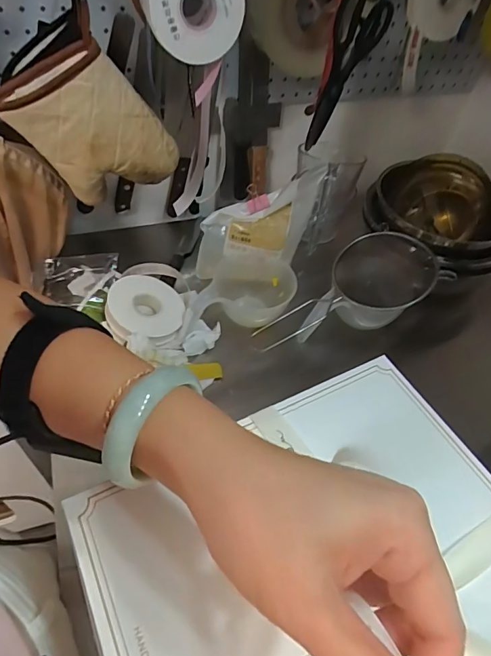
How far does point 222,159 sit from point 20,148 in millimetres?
347

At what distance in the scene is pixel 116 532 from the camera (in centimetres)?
25.9

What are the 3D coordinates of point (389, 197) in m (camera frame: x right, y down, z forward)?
(0.262, -0.240, 0.794)

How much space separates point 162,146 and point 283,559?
1.909 ft

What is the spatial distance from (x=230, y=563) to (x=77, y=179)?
1.870 feet

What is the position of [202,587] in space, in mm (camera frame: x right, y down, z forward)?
(-24, 145, 245)

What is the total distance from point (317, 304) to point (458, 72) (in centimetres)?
53.6

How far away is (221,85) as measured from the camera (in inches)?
27.39

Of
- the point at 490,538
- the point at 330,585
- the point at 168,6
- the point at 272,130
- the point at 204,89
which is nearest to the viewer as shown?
the point at 330,585

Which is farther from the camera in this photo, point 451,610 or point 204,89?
point 204,89

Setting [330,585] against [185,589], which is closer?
[330,585]

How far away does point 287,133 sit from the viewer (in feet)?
2.729

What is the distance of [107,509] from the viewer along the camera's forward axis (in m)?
0.266

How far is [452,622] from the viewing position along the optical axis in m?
0.148

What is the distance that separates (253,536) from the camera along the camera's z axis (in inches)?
6.08

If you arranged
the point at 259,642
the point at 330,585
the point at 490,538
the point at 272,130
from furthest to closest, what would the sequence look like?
the point at 272,130, the point at 490,538, the point at 259,642, the point at 330,585

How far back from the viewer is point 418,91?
0.808 m

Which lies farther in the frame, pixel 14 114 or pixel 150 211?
pixel 150 211

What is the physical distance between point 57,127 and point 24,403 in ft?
1.405

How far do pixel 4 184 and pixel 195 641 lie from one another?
60.7 centimetres

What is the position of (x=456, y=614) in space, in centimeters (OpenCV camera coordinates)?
(7.1, 9.6, 14.9)

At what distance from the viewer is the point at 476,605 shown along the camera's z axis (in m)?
0.252

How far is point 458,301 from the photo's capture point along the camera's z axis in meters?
0.814
